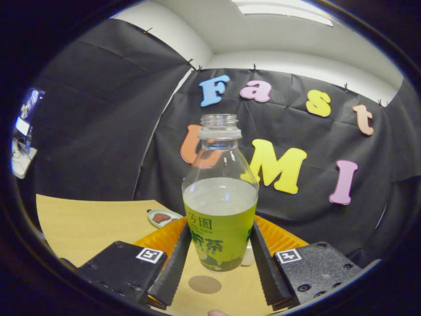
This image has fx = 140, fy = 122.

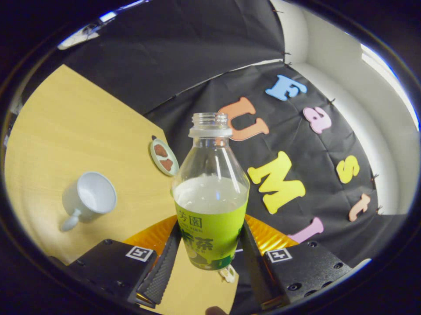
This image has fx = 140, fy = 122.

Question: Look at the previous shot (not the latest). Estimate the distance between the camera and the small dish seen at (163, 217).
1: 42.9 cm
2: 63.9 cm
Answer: 2

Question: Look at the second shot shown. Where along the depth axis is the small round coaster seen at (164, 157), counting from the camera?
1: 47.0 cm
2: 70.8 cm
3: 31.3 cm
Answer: 2

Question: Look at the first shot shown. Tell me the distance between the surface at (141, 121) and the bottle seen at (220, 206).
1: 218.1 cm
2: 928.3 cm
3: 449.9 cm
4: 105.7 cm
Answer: 4

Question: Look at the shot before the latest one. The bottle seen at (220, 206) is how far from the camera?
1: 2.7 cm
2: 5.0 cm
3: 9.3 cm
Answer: 3

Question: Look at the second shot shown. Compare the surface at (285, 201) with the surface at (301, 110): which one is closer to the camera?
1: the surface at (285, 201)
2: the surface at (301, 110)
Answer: 1

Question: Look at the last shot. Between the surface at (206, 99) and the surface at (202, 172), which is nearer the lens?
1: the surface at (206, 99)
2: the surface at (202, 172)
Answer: 2

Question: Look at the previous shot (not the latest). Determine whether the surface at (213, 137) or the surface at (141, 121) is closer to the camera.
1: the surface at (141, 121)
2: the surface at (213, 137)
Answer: 2

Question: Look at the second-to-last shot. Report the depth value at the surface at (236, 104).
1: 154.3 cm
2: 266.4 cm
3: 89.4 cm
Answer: 3

